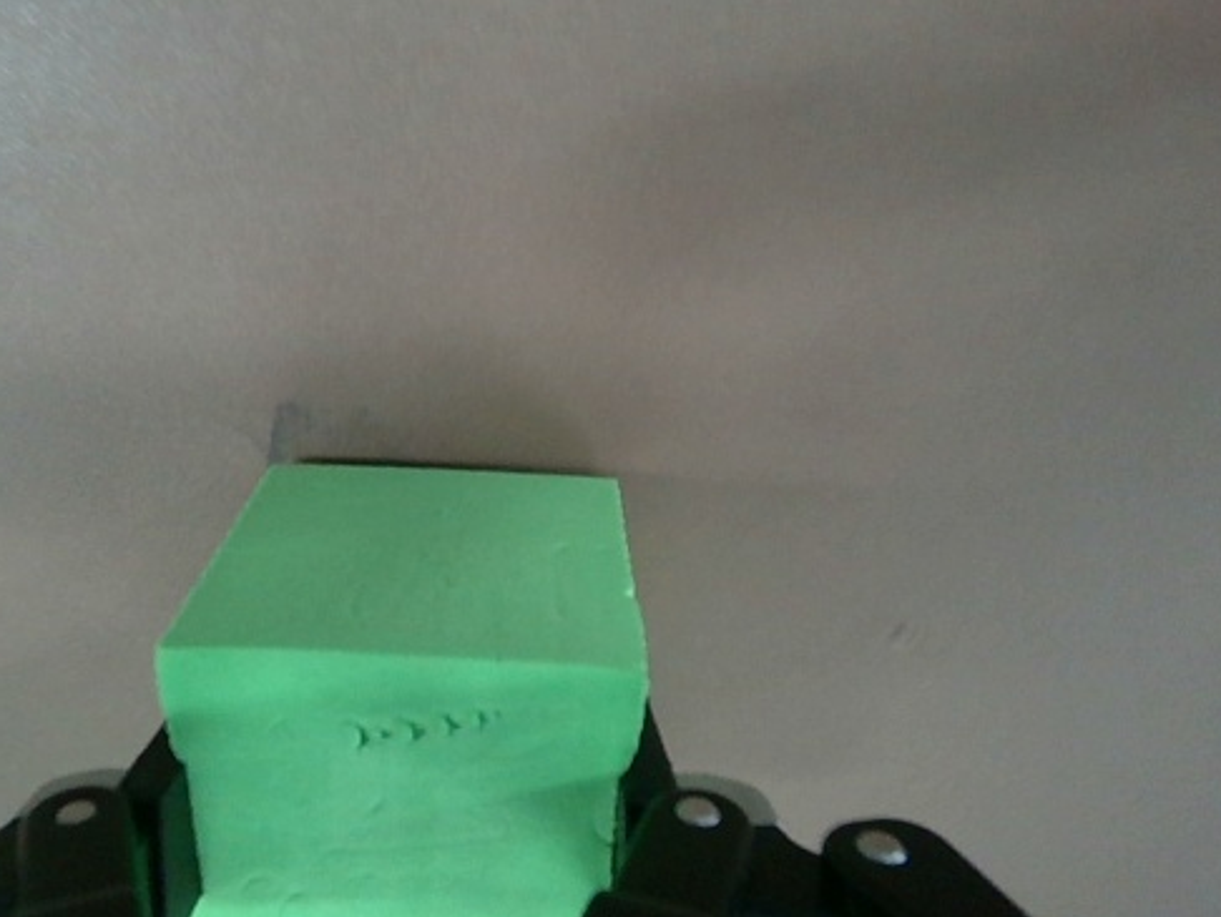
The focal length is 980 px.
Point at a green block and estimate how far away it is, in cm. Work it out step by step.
Position in the image: (405, 659)
Opposite edges: (169, 722), (639, 722)
Size in pixels = 639 - 169 = 470 px
Actual size ≈ 5.9 cm
Distance = focal length * actual size / size in pixels = 980 * 5.9 / 470 = 12.3 cm
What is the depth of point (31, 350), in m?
0.177
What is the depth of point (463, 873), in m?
0.128
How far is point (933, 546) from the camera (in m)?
0.175
